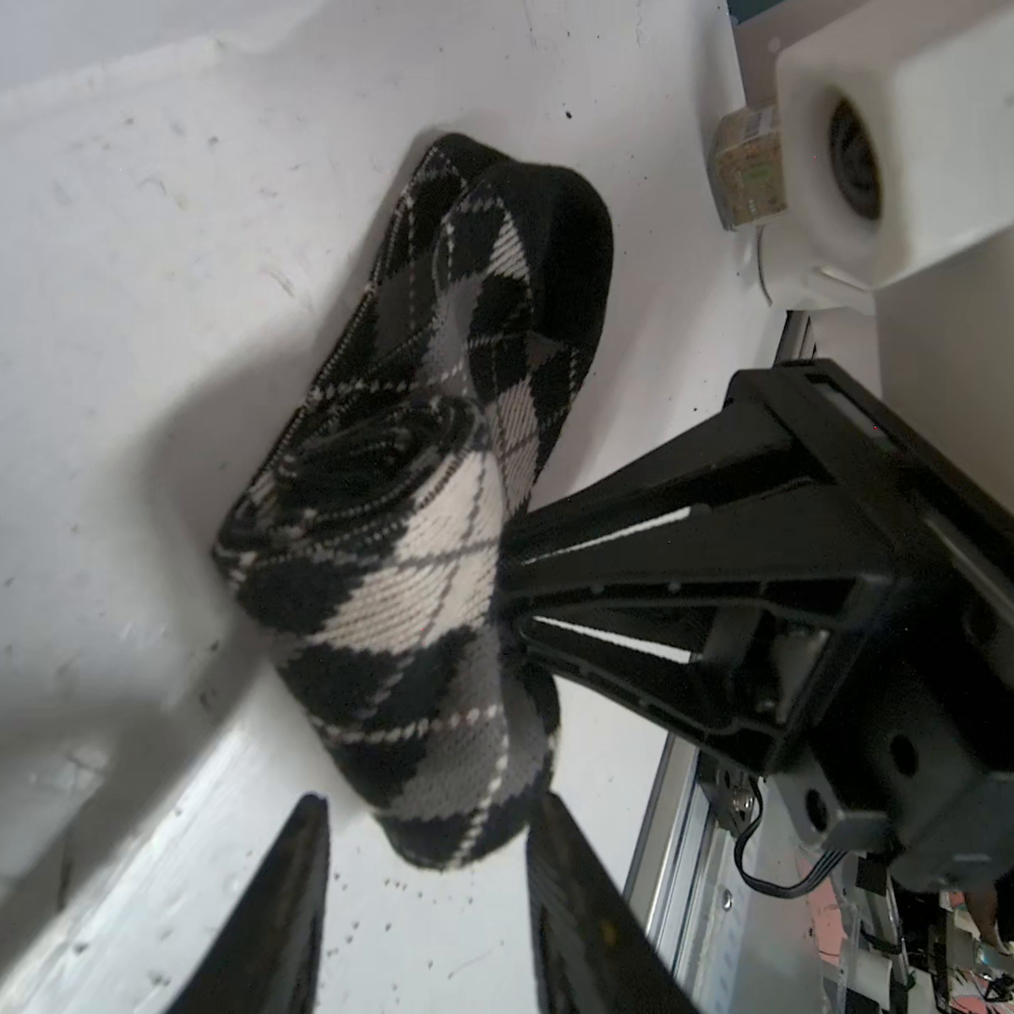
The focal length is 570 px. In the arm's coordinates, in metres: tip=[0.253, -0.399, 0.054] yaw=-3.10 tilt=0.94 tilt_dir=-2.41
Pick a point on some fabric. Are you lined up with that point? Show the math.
Fabric: pixel (355, 554)
Going straight down, the gripper lands at: (349, 790)
Gap right in the picture ≈ -0.012 m
Gap up in the picture ≈ 0.042 m
Picture right, in the arm's axes = (cos(yaw), sin(yaw)) = (cos(-3.10), sin(-3.10)) = (-0.999, -0.042)
Picture up, in the arm's axes = (-sin(yaw), cos(yaw)) = (0.042, -0.999)
Move = gap right * picture right + gap up * picture up = -0.012 * (-0.999, -0.042) + 0.042 * (0.042, -0.999) = (0.014, -0.041) m
Target = tip + move = (0.253, -0.399) + (0.014, -0.041) = (0.267, -0.440) m
Distance to move = sqrt(0.014^2 + (-0.041)^2) = 0.043 m
Lined up (within 0.02 m)? 0.043 >= 0.02, so no
